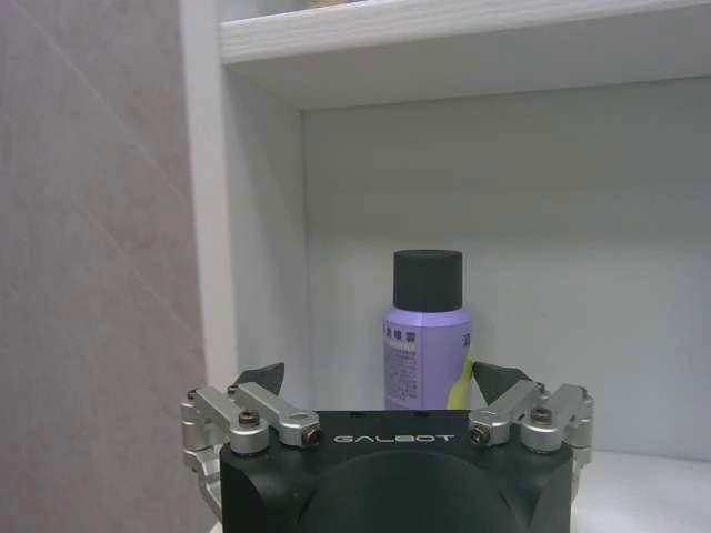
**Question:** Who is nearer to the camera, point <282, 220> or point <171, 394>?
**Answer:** point <282, 220>

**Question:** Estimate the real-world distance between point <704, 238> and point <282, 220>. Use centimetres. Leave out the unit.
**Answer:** 20.2

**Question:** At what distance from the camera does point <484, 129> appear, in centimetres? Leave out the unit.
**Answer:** 21.9

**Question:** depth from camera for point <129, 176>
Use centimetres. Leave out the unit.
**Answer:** 30.8

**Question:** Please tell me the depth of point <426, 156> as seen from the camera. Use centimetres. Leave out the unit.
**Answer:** 22.7

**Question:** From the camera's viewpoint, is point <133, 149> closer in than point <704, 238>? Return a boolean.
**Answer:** false

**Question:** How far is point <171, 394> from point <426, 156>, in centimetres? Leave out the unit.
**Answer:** 25.8

